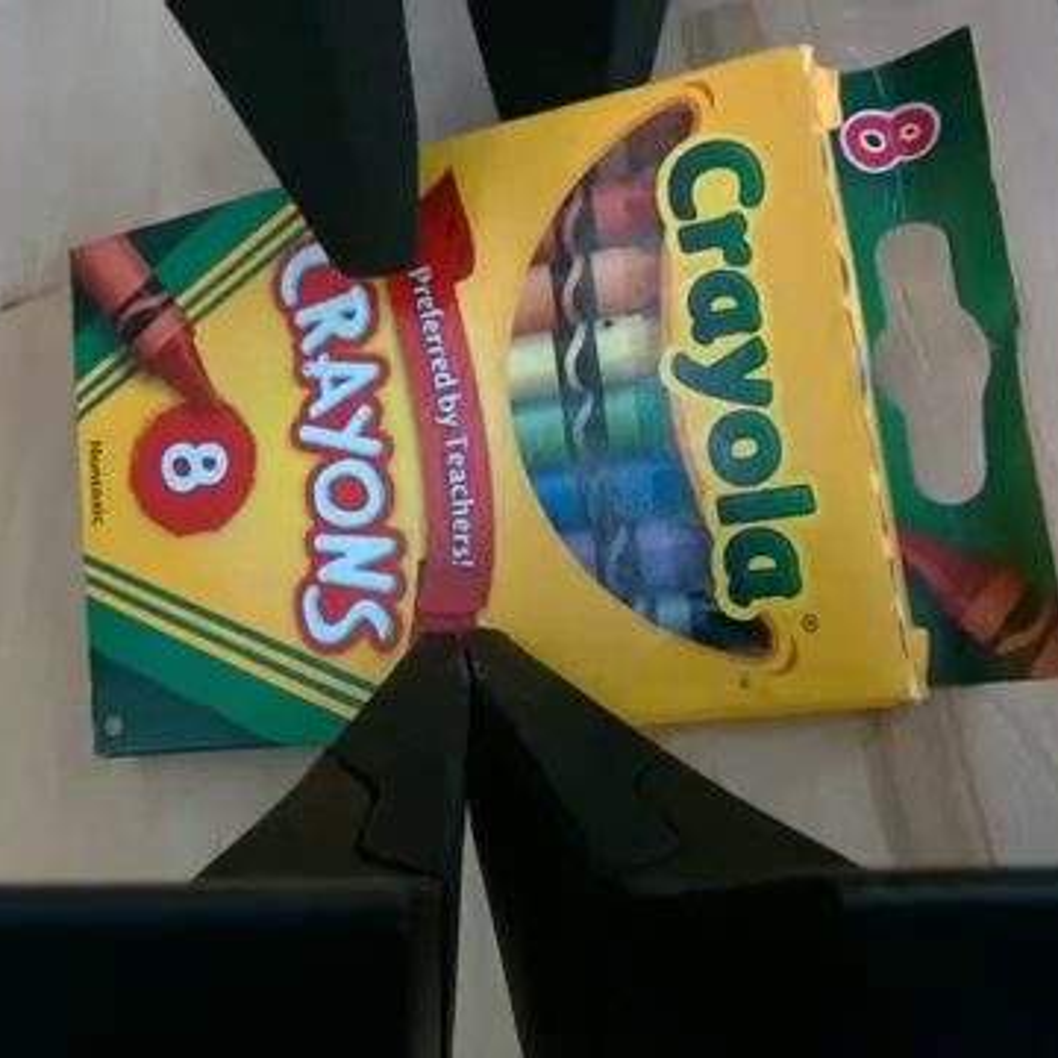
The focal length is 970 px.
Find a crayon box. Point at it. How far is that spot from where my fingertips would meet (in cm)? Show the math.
Where the fingertips would meet: pixel (483, 689), depth ≈ 10.9 cm
Crayon box: pixel (545, 439), depth ≈ 10.0 cm
Forward = object depth - fingertip depth = 10.0 - 10.9 = -0.9 cm
Right of the fingertips ≈ 0.6 cm
Down from the fingertips ≈ -2.7 cm
Straight-line distance = √(forward² + right² + down²) = √((-0.9)² + 0.6² + (-2.7)²) = 2.9 cm
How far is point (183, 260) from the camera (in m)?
0.121
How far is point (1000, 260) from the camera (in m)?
0.099
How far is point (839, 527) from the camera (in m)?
0.090
